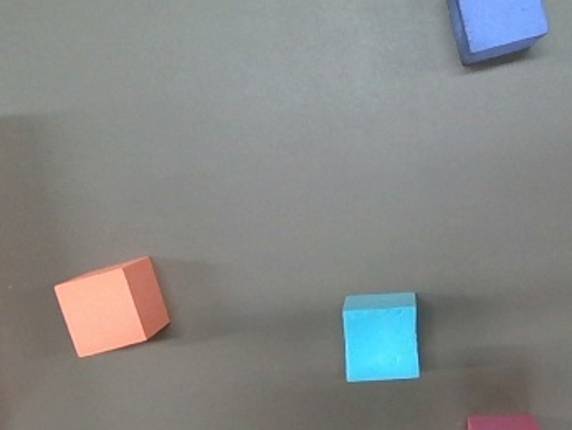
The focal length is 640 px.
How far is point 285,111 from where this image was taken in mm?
556

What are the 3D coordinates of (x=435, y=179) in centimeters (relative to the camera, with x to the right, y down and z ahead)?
(12.8, -3.0, 54.0)

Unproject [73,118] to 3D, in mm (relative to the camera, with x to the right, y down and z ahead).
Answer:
(-178, -80, 586)

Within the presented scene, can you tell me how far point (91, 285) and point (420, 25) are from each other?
339mm

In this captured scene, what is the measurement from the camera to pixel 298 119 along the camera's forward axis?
555 mm

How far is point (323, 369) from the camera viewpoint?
57.1cm

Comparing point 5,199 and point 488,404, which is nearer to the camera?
point 488,404

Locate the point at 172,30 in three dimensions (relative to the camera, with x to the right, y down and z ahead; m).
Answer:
(-0.091, -0.151, 0.565)

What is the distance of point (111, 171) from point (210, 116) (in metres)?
0.099

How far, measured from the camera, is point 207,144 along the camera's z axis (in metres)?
0.569

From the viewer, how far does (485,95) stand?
0.528 m

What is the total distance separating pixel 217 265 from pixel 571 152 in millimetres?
320

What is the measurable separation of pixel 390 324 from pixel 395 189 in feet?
0.396

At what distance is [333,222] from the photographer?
0.558m

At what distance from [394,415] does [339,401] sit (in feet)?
0.170

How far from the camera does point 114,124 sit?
58.1cm

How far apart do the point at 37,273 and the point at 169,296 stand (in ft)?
0.395

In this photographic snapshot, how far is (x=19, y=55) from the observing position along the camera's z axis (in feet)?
1.930

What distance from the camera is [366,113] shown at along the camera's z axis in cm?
54.5

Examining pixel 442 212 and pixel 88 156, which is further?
pixel 88 156
